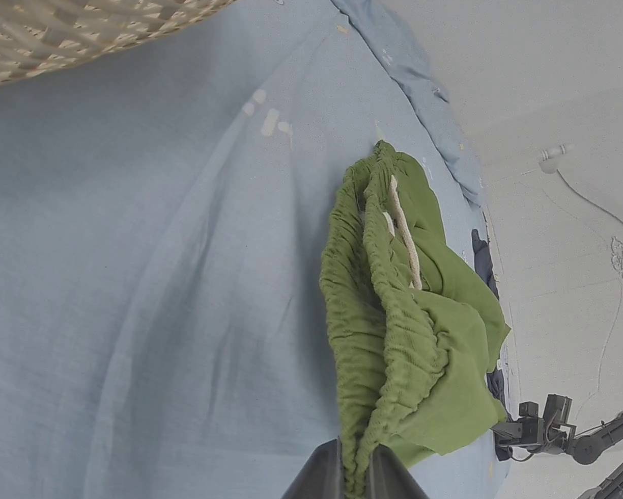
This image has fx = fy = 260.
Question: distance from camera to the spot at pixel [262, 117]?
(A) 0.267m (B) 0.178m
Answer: (B) 0.178m

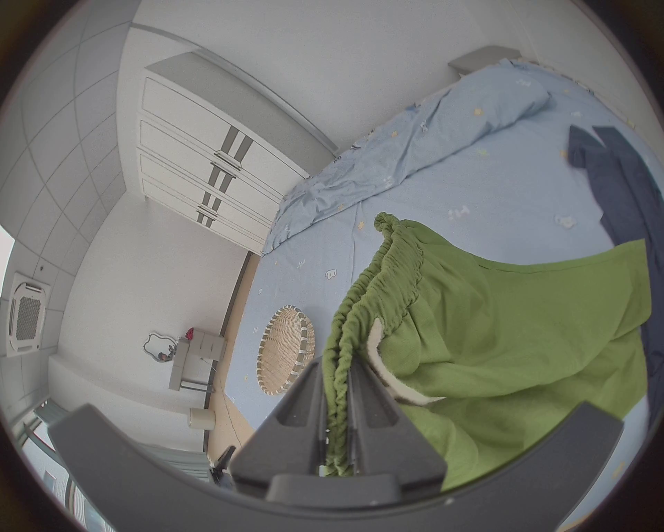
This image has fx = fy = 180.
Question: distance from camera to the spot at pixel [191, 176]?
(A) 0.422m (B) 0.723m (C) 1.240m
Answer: (C) 1.240m

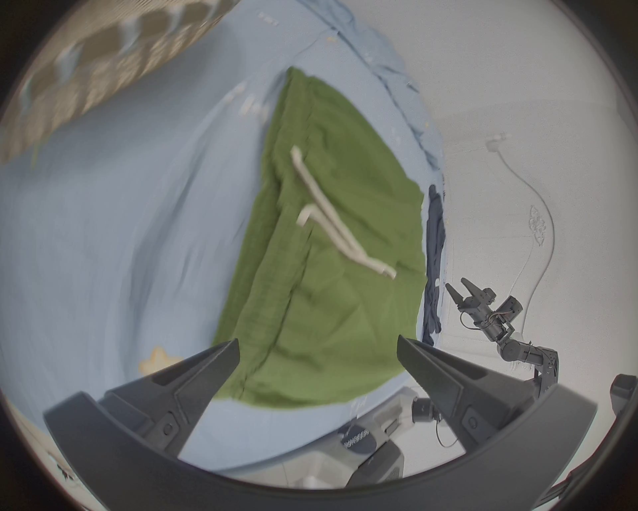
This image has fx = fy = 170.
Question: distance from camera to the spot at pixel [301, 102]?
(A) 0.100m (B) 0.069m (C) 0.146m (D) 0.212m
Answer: (C) 0.146m

